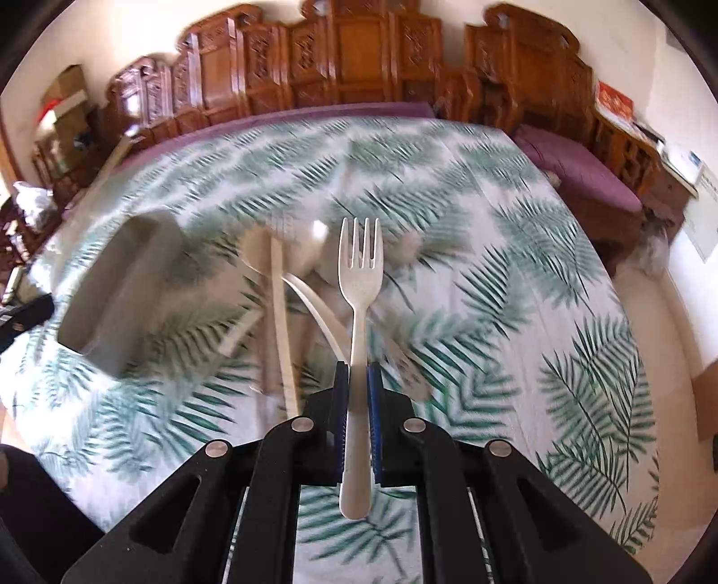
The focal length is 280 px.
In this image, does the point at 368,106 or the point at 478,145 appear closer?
the point at 478,145

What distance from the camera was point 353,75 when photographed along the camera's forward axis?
2.930 ft

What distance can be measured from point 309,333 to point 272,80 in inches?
51.27

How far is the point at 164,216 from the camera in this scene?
27.8cm

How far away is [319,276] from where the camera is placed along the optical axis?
0.841 feet

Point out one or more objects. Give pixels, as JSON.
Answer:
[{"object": "cream plastic fork", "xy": [359, 288]}]

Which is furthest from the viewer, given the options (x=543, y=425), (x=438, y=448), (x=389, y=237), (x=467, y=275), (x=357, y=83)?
(x=357, y=83)

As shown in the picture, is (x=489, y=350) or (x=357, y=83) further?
(x=357, y=83)

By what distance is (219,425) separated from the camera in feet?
0.584

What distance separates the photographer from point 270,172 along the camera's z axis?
39.3cm

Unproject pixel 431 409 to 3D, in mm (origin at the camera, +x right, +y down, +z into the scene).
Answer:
(52, 75, 181)

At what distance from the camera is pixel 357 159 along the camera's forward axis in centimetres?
40.0

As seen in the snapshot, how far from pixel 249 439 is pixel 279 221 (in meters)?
0.241

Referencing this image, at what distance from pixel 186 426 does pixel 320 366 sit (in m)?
0.124

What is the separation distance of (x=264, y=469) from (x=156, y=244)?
29.1 centimetres

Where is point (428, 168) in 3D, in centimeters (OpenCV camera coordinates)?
(10.8, -20.3, 37.3)

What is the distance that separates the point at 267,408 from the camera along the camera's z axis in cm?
18.6

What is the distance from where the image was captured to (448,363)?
7.89 inches
